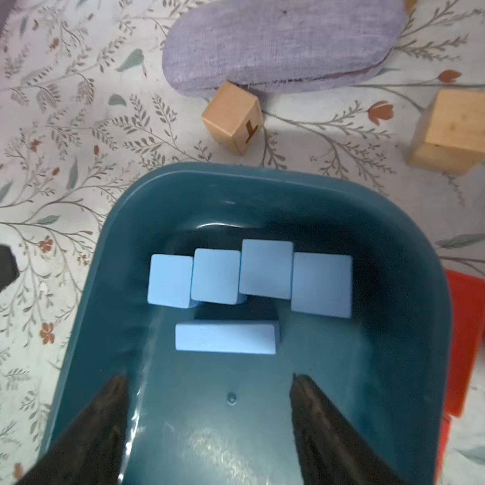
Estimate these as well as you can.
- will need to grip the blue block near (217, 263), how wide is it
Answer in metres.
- 0.029 m
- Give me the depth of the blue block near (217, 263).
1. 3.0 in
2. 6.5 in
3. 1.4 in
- 2. 6.5 in
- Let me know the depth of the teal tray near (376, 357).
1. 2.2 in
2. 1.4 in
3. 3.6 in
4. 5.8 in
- 4. 5.8 in
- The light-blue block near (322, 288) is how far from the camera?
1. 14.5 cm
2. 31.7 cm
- 1. 14.5 cm
